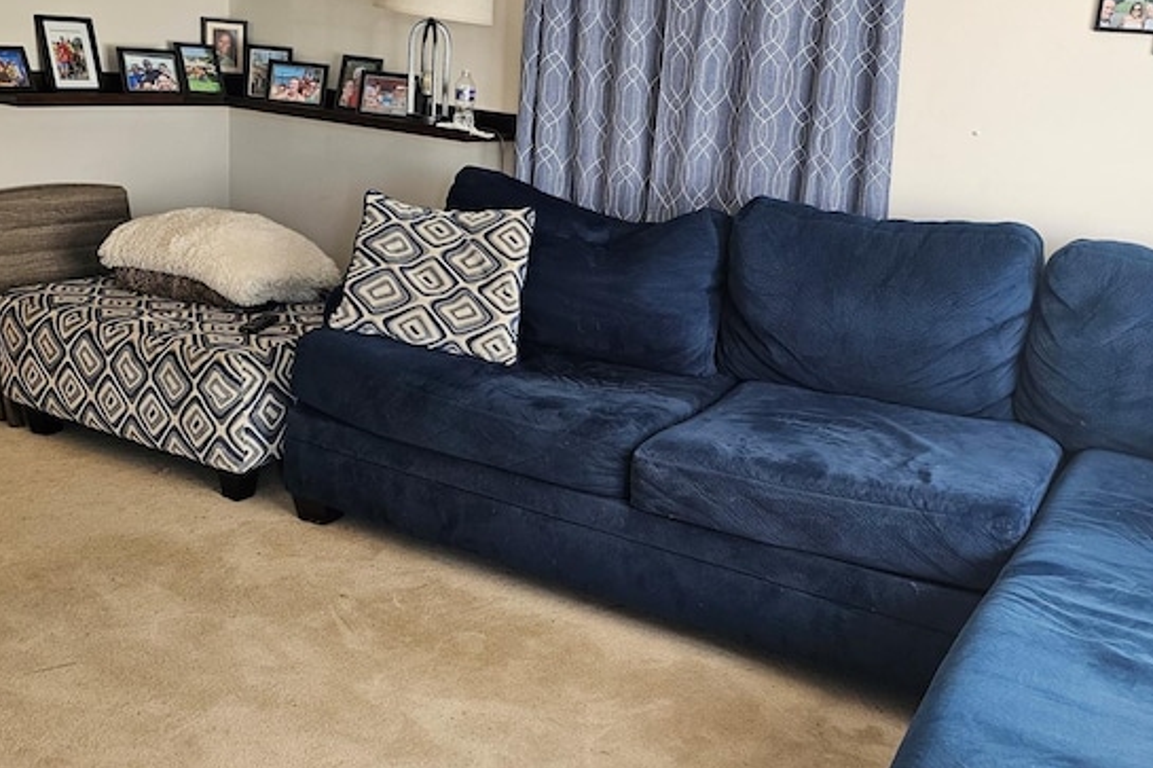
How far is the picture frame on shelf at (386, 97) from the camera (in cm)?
403.9
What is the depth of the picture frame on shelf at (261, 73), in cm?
434.4
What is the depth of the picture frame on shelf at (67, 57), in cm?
384.8
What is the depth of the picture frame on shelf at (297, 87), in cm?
424.6
